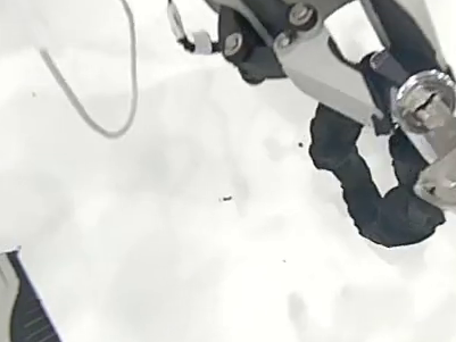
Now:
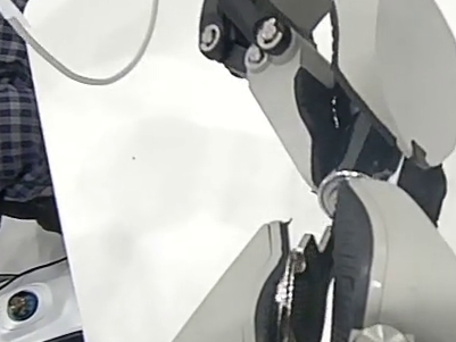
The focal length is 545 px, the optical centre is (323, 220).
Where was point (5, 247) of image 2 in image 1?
out of view
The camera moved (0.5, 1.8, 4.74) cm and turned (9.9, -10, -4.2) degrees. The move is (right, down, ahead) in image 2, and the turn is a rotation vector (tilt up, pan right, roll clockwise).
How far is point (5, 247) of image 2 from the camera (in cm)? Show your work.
Same point in image 1: out of view, so can't triangulate
Depth by eye ~ 121.7 cm
